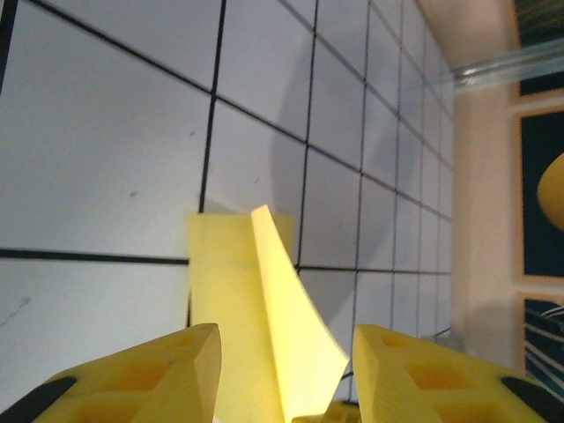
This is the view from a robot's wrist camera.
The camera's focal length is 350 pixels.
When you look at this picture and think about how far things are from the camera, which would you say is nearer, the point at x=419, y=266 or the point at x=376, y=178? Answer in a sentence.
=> Comparing the point at x=419, y=266 and the point at x=376, y=178, the smaller distance from the camera belongs to the point at x=376, y=178.
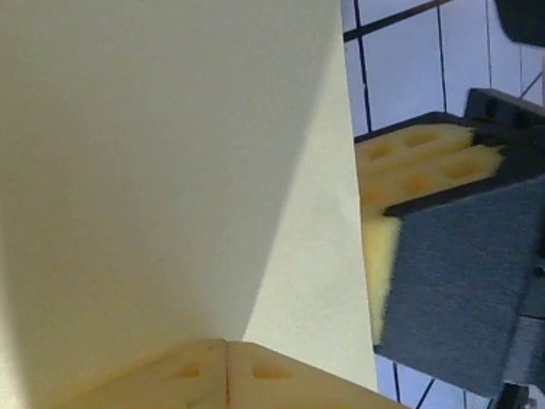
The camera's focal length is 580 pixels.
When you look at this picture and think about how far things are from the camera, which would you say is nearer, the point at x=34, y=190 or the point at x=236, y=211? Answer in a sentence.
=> Comparing the point at x=34, y=190 and the point at x=236, y=211, the smaller distance from the camera belongs to the point at x=34, y=190.
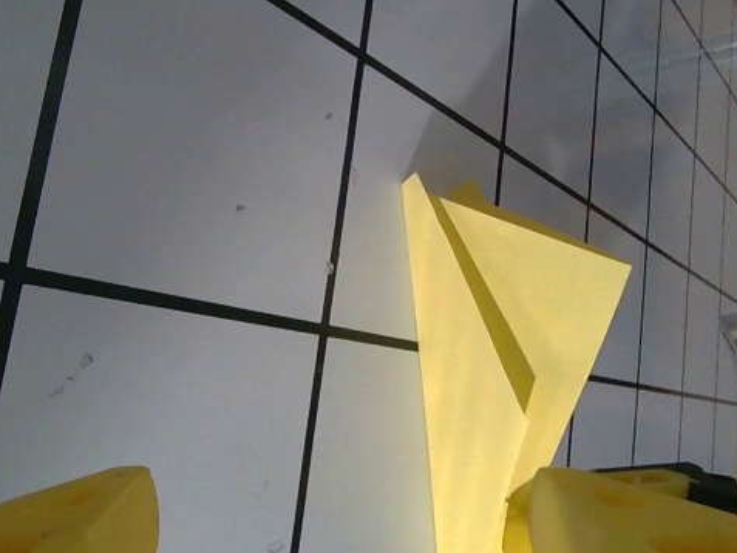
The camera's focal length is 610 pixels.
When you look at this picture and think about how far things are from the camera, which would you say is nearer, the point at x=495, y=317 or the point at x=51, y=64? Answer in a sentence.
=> Comparing the point at x=495, y=317 and the point at x=51, y=64, the smaller distance from the camera belongs to the point at x=51, y=64.
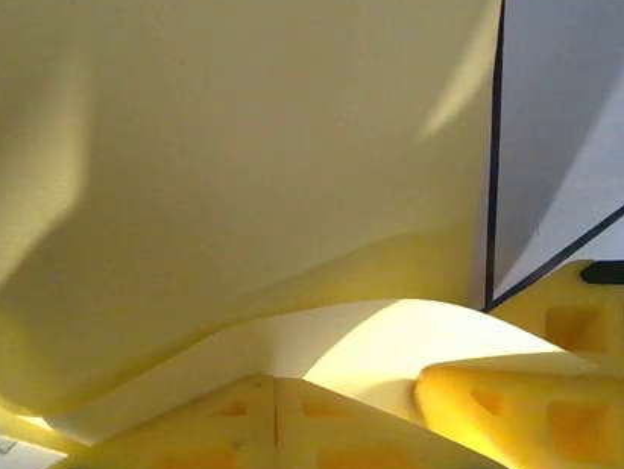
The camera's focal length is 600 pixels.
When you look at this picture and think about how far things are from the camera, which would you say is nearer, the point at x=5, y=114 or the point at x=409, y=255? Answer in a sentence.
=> Comparing the point at x=5, y=114 and the point at x=409, y=255, the smaller distance from the camera belongs to the point at x=5, y=114.
